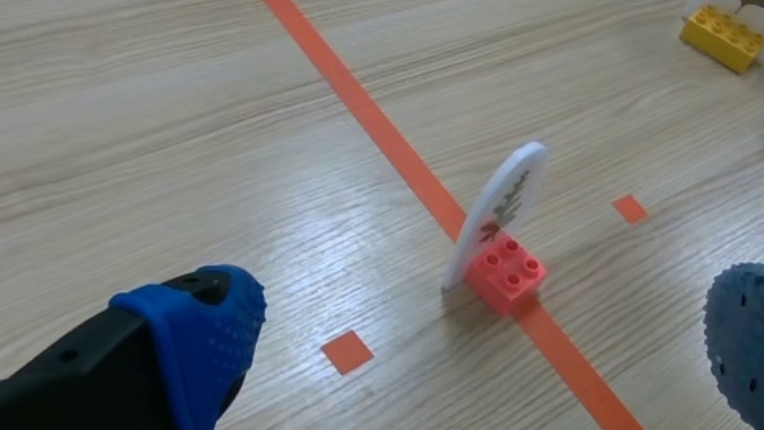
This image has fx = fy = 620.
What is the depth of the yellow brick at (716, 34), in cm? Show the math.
True size ≈ 6.5 cm
Opposite edges: (688, 17), (755, 57)
Size in the image = √((755 - 688)² + (57 - 17)²) = 78 px
Distance = focal length · true size / size in the image = 620 · 6.5 / 78 = 51.7 cm
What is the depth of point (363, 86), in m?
0.436
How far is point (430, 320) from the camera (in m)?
0.339
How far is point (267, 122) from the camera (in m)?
0.401
